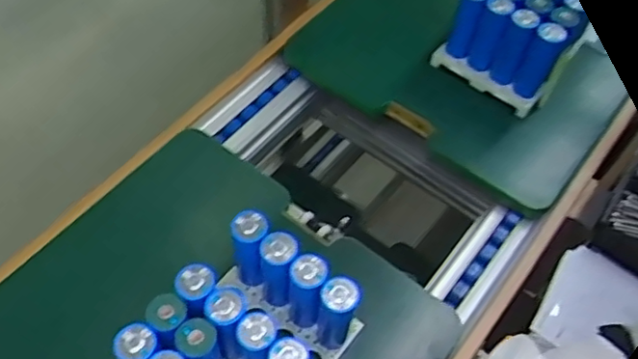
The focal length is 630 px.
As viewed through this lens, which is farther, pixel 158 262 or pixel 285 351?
pixel 158 262

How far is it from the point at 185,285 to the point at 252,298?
14.6cm

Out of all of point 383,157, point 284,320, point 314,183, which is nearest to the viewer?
point 284,320

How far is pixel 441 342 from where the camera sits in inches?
32.61

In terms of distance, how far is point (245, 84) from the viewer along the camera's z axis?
1057 millimetres

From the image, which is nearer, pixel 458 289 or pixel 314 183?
pixel 458 289

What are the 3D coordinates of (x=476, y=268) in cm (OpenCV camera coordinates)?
(21.7, 12.3, 87.5)

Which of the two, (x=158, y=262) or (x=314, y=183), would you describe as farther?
(x=314, y=183)

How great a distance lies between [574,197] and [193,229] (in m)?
0.56

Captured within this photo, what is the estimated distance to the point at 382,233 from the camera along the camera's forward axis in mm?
1428

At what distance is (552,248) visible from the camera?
89.4cm

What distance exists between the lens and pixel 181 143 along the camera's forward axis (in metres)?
0.92

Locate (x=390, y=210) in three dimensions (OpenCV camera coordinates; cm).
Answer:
(15.9, 6.9, 140.1)

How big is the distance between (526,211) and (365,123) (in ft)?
1.06

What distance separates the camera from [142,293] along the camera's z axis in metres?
0.96

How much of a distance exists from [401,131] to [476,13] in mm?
248

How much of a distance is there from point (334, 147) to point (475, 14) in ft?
1.91

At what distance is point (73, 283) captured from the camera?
0.94m

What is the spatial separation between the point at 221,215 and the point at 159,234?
0.325 ft

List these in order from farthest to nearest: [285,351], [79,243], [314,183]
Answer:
[314,183] > [79,243] > [285,351]

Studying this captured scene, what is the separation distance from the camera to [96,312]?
93.8 centimetres

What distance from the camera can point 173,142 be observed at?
92.7 cm

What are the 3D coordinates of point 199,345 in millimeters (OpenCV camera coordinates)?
(-119, 165, 631)
